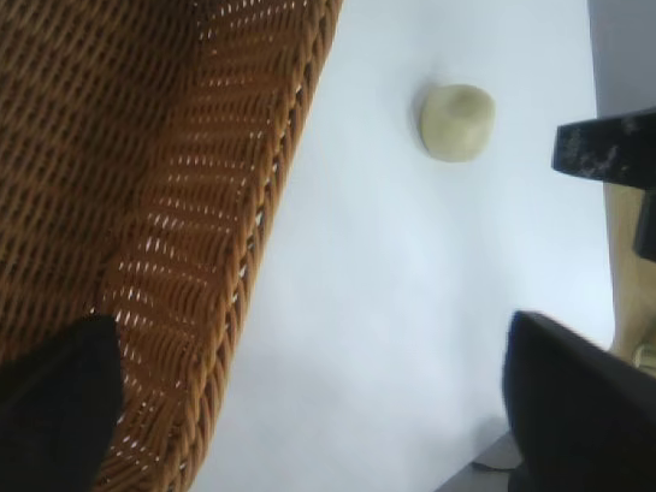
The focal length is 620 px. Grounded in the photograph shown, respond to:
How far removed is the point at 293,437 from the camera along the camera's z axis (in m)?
0.42

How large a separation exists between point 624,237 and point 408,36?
1.403 ft

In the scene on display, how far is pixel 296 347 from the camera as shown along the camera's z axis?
415 mm

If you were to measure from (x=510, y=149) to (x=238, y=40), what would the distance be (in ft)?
1.10

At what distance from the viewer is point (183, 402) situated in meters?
0.26

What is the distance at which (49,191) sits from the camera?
28.9cm

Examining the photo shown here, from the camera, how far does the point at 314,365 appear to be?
42.6 centimetres

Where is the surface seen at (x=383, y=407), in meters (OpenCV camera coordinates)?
(0.042, 0.122, 0.474)

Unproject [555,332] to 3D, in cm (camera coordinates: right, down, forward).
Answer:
(3.9, 1.5, 10.9)

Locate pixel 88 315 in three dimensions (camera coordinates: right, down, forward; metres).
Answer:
(-0.117, 0.034, 0.304)

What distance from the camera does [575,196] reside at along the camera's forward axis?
66.5 centimetres

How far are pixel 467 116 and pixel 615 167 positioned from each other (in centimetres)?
20.8

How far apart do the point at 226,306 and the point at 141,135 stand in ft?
0.37

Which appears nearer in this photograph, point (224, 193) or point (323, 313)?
point (224, 193)

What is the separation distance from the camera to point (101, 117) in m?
0.30

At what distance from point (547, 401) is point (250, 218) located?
0.600 ft

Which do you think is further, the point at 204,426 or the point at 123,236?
the point at 123,236

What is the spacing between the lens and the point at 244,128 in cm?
29.3

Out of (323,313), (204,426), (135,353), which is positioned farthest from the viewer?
(323,313)

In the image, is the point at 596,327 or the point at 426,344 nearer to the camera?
the point at 426,344

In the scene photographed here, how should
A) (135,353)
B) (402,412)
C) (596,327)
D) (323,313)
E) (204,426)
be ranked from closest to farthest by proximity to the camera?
(204,426) → (135,353) → (323,313) → (402,412) → (596,327)

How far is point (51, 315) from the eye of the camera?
0.29 m
